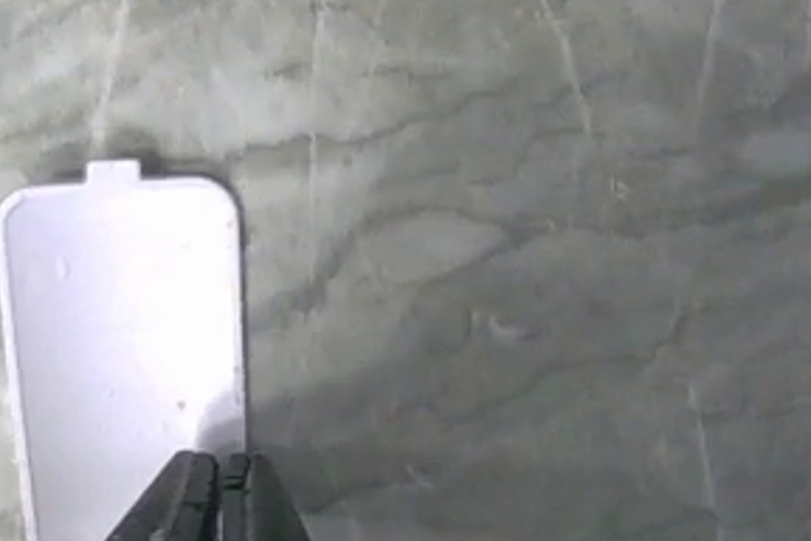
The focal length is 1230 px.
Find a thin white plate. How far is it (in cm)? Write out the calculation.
Location: (122, 240)
Endpoints: (11, 381), (244, 356)
Span in the image = sqrt((244 - 11)^2 + (381 - 356)^2) = 234 px
Real span: about 3.0 cm
Distance = focal length * real span / span in the image = 1230 * 3.0 / 234 = 15.8 cm
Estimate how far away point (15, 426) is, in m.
0.156
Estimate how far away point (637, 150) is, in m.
0.132
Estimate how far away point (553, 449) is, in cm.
14.6
